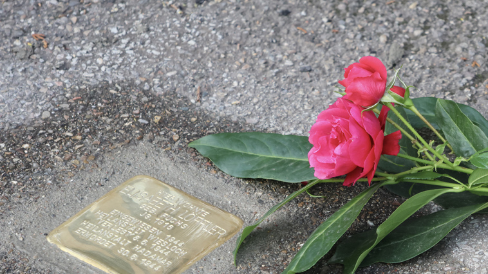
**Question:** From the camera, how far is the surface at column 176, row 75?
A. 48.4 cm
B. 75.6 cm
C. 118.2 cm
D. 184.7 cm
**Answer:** B.

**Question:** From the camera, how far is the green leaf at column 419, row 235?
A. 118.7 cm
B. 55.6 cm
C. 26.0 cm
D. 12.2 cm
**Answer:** B.

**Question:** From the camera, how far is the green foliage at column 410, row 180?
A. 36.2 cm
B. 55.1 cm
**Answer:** B.

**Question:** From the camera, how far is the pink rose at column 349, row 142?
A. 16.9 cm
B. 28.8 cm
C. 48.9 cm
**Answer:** C.

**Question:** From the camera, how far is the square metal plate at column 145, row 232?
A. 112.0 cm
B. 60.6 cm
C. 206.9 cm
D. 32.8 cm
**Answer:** B.

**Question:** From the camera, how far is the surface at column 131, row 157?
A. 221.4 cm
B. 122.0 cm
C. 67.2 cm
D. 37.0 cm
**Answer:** C.

